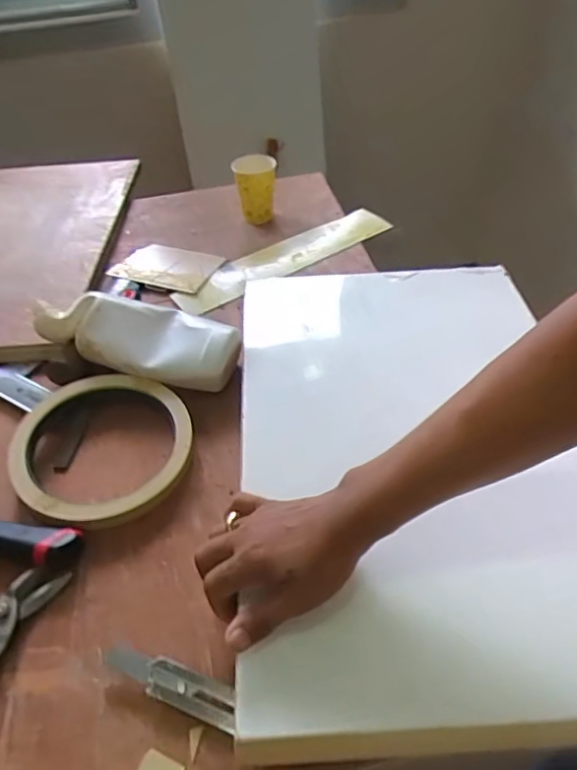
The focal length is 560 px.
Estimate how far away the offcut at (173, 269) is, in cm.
86.0
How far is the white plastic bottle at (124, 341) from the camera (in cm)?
67.6
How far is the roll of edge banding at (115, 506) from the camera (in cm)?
58.9
